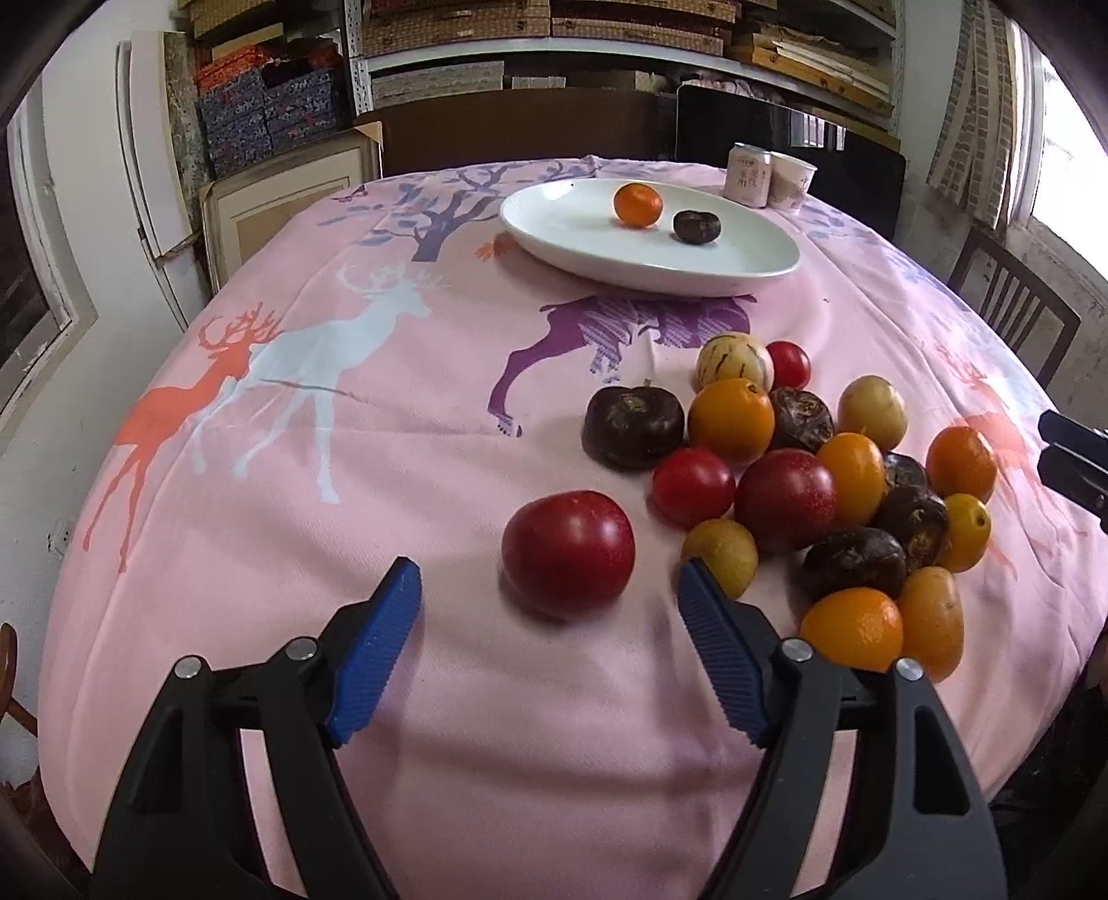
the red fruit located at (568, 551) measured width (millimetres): 40
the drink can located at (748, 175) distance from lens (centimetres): 43.8
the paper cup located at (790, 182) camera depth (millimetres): 433
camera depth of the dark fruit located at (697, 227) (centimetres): 32.0
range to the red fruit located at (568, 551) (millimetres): 115
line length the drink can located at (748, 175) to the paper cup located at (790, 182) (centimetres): 6.7
